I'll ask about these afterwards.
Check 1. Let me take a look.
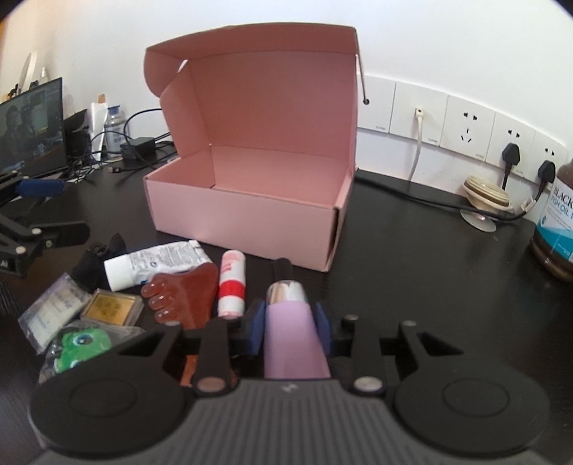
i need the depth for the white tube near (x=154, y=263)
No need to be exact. That's 18 cm.
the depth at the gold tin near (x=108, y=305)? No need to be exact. It's 16 cm away.
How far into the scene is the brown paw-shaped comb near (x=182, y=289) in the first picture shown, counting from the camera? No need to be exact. Looks like 16 cm.
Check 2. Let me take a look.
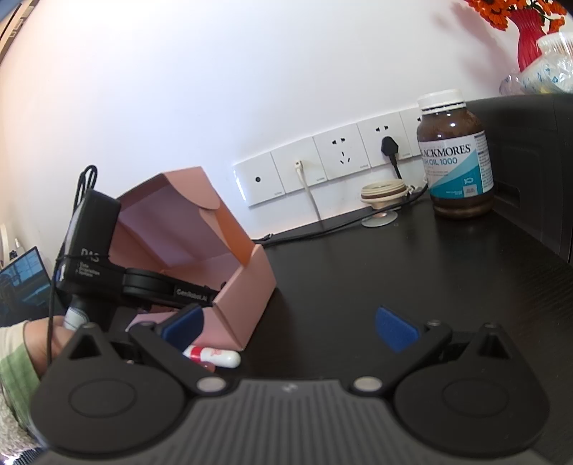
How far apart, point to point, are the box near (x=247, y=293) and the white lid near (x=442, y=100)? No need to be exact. Roughly 32 cm.
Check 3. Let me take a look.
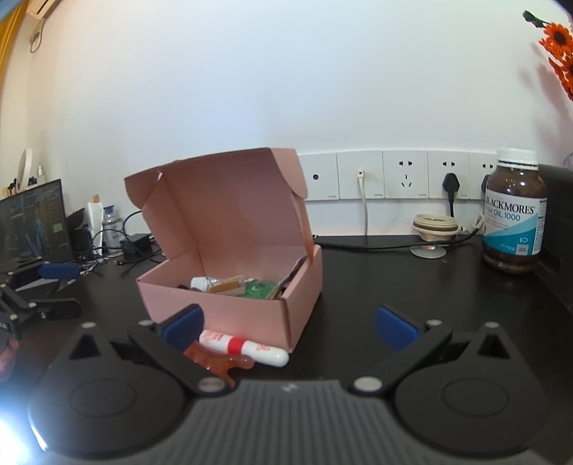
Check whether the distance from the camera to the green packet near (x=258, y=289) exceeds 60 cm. No
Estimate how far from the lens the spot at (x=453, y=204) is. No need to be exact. 43 cm or so.
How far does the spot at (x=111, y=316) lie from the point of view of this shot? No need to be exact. The depth is 29 cm.
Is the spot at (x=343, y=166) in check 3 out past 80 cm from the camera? No
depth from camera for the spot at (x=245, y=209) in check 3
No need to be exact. It's 29 cm away.
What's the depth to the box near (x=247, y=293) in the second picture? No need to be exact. I'd say 25 cm.
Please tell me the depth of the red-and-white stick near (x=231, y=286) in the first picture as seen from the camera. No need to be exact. The red-and-white stick near (x=231, y=286) in the first picture sits about 17 cm away.
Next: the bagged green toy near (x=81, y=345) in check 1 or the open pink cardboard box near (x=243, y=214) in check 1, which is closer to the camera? The bagged green toy is closest.
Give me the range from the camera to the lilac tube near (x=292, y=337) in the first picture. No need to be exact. The lilac tube near (x=292, y=337) in the first picture sits about 11 cm away.
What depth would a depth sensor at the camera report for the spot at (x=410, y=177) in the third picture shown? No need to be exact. About 44 cm from the camera.
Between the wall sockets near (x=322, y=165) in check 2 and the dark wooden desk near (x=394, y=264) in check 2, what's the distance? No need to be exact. My estimate is 27 cm.
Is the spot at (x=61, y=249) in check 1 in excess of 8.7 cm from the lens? Yes
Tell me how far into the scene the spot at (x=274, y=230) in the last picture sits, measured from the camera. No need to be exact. Approximately 30 cm.
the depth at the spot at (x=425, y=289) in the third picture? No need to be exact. Close to 28 cm.
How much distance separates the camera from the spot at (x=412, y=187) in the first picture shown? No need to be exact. Estimated at 37 cm.
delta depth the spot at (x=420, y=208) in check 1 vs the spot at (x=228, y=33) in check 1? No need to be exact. 17 cm behind.
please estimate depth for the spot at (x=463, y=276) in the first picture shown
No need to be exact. Close to 21 cm.
